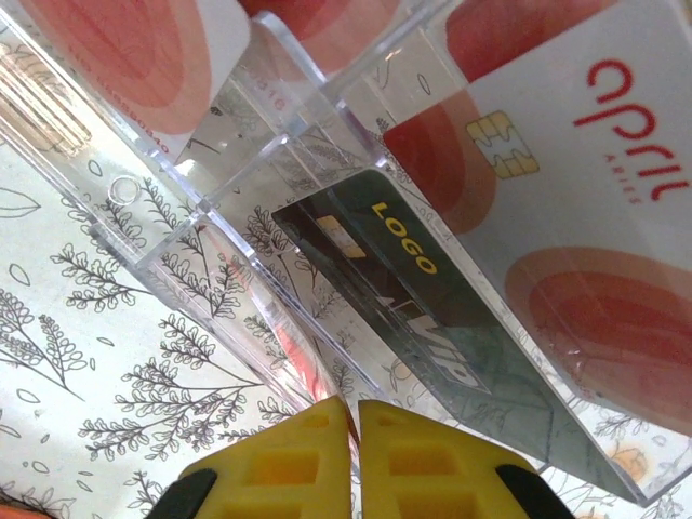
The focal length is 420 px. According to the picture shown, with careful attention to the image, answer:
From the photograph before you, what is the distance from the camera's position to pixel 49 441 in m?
0.128

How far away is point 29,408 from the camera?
4.90 inches

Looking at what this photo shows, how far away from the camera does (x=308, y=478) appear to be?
0.070m

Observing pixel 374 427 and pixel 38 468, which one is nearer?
pixel 374 427

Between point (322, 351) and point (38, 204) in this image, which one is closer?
point (38, 204)

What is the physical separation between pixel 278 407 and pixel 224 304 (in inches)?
1.58

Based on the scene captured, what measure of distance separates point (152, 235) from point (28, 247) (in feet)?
0.108

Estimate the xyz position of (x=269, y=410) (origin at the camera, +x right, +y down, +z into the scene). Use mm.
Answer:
(-27, 51, 142)

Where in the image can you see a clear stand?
[271, 142]

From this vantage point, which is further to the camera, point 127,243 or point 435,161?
point 127,243

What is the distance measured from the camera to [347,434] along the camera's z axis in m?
0.074

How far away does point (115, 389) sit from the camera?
129mm

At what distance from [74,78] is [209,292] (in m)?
0.068

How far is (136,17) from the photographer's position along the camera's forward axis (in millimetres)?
63

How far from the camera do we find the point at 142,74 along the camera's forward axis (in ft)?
0.236

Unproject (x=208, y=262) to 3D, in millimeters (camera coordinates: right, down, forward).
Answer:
(-43, 1, 128)

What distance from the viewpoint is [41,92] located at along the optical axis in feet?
0.361

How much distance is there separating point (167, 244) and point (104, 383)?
1.86 inches
